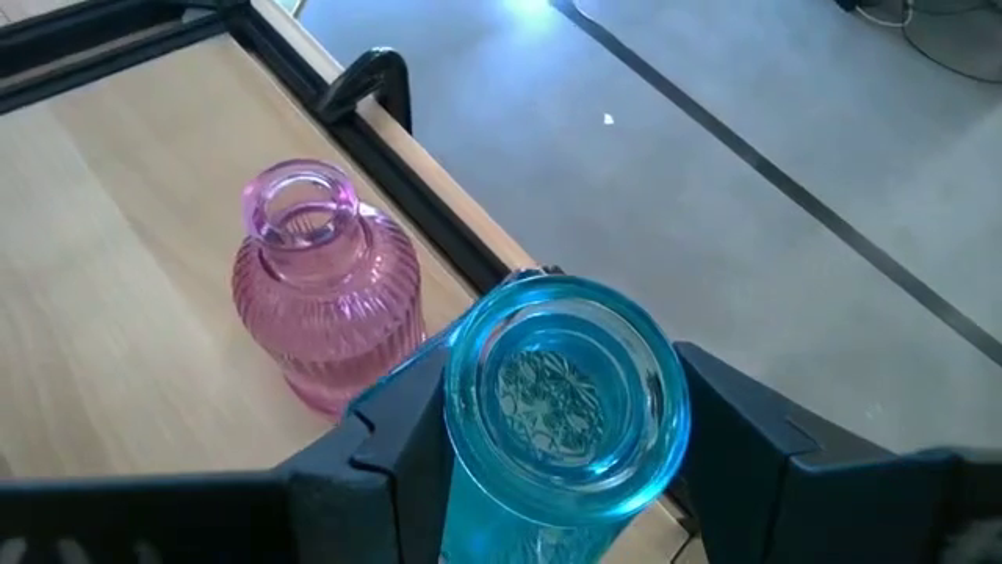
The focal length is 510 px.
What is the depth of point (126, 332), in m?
0.238
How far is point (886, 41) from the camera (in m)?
2.101
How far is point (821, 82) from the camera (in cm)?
191.7
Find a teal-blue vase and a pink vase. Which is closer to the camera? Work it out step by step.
Teal-blue vase: at (565, 390), depth ≈ 9.2 cm
Pink vase: at (320, 290), depth ≈ 15.2 cm
Compare the depths: 9.2 < 15.2
Closer: teal-blue vase
